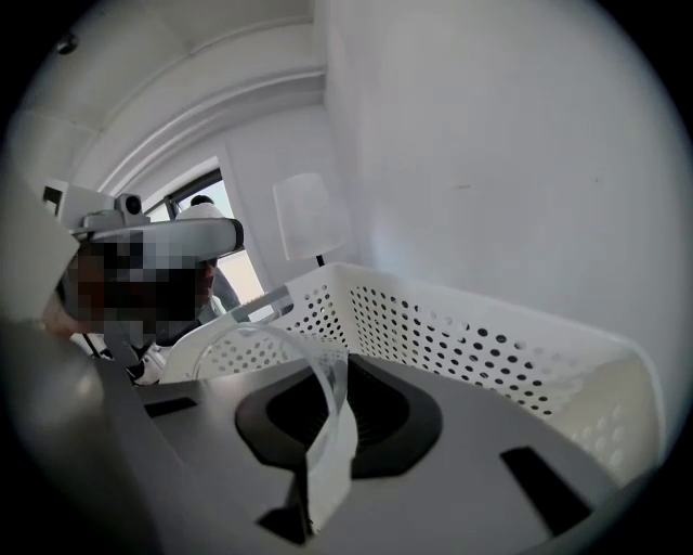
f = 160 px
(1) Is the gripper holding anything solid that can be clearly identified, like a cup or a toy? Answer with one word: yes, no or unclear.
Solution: Unclear
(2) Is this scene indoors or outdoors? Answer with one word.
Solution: Indoors
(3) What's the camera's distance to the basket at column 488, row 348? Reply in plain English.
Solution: The picture puts the basket at column 488, row 348 at a depth of 105 millimetres.
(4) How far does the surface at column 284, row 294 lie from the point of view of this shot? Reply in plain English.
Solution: The camera's distance to the surface at column 284, row 294 comes out to 213 millimetres.
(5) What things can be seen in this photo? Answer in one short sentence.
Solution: There is a white basket with holes, a white lampshade, a window, a person with a blurred face wearing a headset, and a grey and black device with a clear curved piece.
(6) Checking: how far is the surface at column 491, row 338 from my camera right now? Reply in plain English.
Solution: Seen from the camera, the surface at column 491, row 338 lies at a depth of 103 millimetres.
